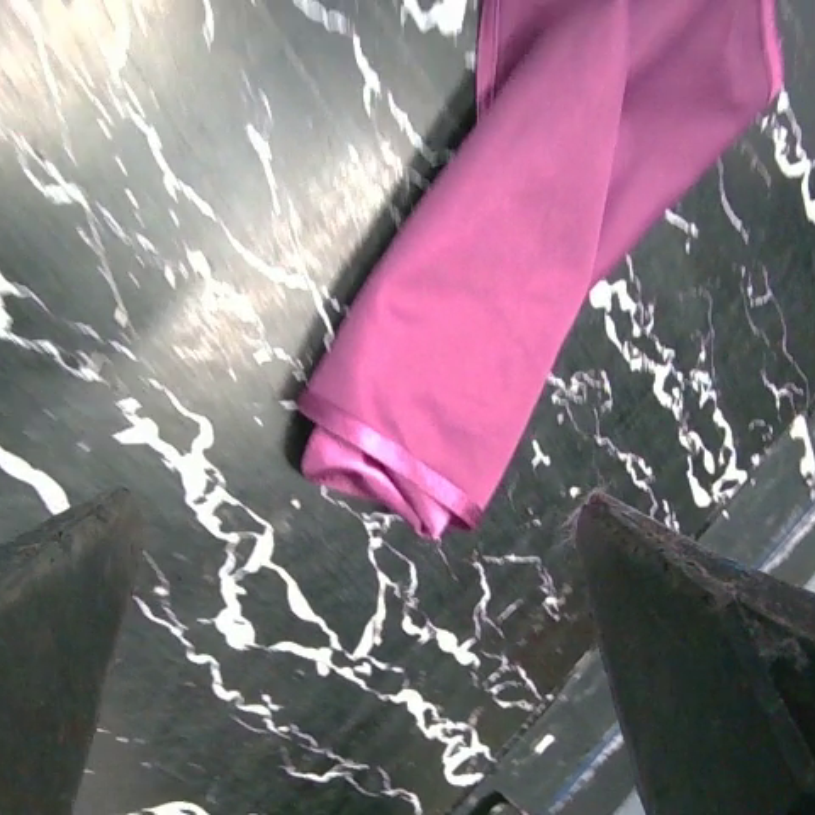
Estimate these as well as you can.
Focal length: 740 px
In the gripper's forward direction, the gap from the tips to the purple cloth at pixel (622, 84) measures 182 mm.
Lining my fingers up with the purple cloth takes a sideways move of 96 mm right.
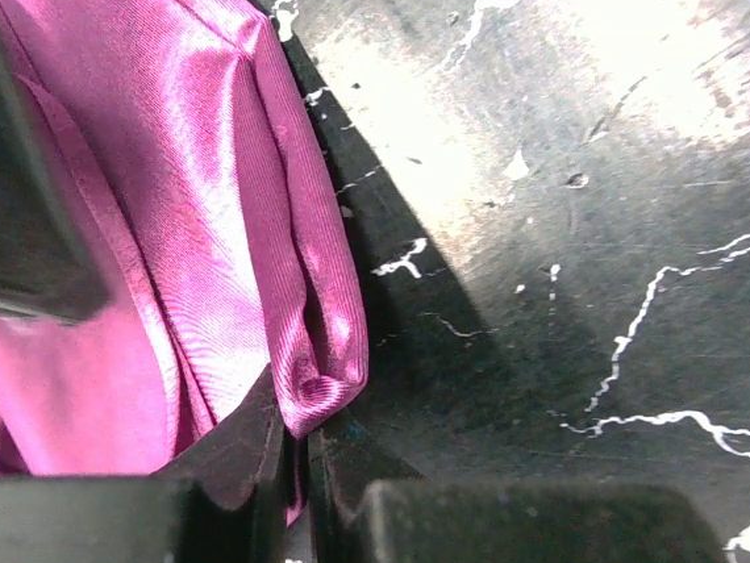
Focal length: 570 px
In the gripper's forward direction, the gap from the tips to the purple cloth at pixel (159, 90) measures 62 mm.
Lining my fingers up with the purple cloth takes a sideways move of 38 mm left.
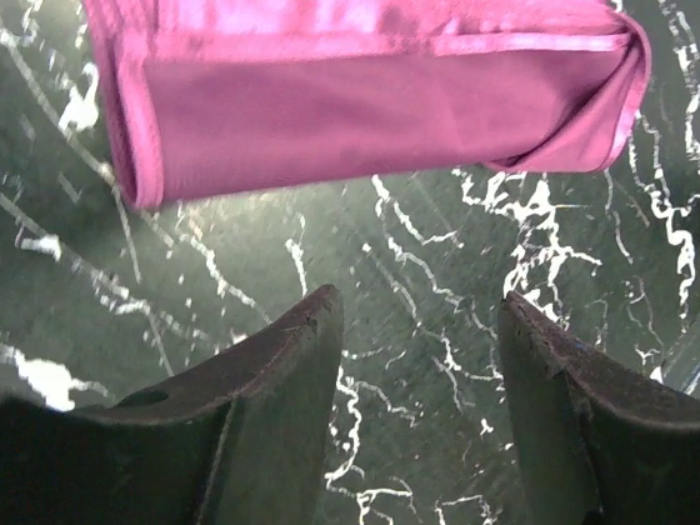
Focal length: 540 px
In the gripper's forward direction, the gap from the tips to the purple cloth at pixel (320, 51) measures 112 mm.
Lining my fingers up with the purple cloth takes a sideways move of 40 mm left.
